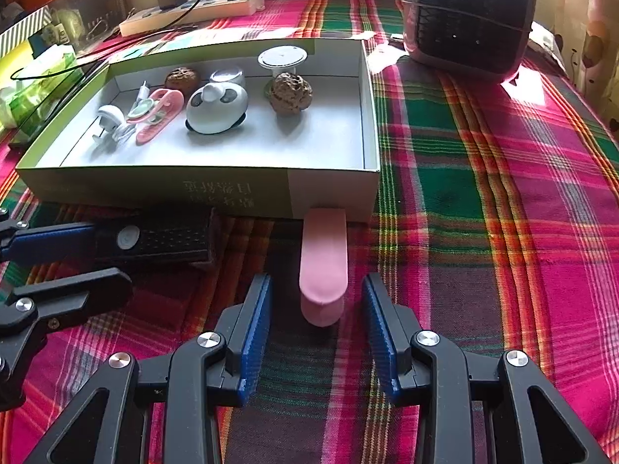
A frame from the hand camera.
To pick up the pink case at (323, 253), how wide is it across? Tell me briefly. Just about 1.7cm.
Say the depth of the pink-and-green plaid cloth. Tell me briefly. Depth: 14.1cm.
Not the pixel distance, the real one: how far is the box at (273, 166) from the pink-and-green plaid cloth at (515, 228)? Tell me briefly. Roughly 13.2cm.
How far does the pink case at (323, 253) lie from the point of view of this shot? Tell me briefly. Its depth is about 11.6cm.
